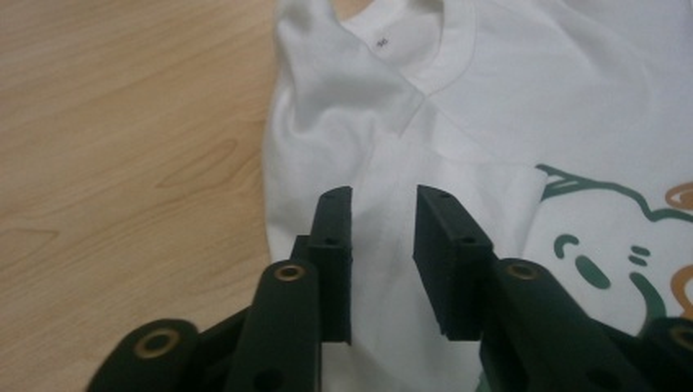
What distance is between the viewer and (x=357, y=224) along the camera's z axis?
0.372 ft

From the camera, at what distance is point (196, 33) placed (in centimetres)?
19.1

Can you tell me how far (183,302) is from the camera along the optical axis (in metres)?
0.119

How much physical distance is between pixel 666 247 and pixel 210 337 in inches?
6.19

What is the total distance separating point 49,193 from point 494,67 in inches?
7.92

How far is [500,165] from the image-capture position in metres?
0.133

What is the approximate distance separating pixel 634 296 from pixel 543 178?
4.8cm

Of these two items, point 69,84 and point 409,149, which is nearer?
point 409,149

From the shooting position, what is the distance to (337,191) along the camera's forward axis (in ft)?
0.323

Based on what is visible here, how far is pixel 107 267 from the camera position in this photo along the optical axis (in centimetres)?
12.5

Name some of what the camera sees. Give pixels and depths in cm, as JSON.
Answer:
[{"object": "T-shirt", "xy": [507, 98], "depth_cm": 16.2}]

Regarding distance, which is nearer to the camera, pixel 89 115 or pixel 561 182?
pixel 561 182

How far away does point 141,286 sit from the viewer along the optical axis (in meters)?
0.122

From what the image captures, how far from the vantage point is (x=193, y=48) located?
184mm

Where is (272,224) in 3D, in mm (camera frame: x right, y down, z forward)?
(-26, 10, 124)

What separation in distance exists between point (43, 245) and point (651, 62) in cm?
27.4

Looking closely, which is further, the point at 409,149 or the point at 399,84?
the point at 399,84

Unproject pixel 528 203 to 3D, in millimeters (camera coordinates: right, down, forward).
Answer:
(61, 2, 119)
